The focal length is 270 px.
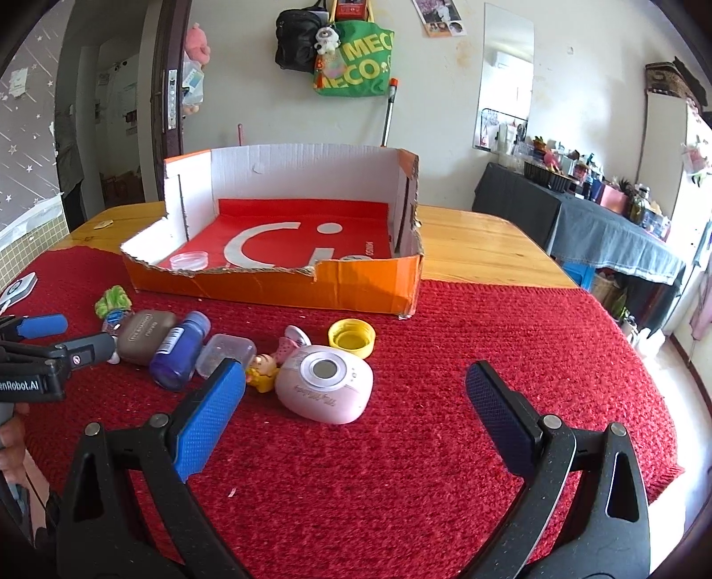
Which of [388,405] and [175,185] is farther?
[175,185]

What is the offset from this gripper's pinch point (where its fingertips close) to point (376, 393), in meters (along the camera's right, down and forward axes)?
(0.013, 0.030, 0.027)

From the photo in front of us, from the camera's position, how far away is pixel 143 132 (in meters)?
1.172

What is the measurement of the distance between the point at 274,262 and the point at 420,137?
121.4cm

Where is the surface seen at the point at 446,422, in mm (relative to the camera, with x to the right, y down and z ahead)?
(54, 81, 139)

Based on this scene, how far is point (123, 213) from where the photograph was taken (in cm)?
44.7

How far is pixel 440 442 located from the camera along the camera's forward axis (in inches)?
5.02

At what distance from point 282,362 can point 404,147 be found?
1309 mm

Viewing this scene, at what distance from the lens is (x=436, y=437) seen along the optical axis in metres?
0.130

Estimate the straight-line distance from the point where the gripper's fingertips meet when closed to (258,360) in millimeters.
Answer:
59

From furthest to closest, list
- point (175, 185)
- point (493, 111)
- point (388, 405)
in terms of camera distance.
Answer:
point (493, 111)
point (175, 185)
point (388, 405)

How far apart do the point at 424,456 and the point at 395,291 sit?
0.115m

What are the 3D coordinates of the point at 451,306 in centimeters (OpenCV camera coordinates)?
(8.7, 2.0, 23.2)

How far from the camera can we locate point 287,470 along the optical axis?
0.111 m

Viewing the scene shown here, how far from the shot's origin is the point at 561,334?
0.201m

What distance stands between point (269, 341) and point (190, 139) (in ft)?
5.339

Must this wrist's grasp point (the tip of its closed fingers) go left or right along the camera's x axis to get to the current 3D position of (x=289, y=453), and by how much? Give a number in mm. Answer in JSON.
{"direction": "left", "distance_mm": 35}

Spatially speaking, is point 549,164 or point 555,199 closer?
point 555,199

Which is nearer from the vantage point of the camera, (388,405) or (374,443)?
(374,443)

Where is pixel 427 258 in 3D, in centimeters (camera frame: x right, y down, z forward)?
(8.8, -3.1, 31.9)

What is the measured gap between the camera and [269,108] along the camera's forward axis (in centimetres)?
113.8

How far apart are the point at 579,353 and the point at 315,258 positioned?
0.280m

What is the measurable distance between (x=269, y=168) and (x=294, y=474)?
364 mm

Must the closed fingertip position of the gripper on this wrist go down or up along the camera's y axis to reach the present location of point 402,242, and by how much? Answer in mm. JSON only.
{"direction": "up", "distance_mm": 81}

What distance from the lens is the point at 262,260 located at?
0.276m

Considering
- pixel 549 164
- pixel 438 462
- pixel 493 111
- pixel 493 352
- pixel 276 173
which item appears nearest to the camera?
pixel 438 462

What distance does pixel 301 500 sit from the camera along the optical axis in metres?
0.098
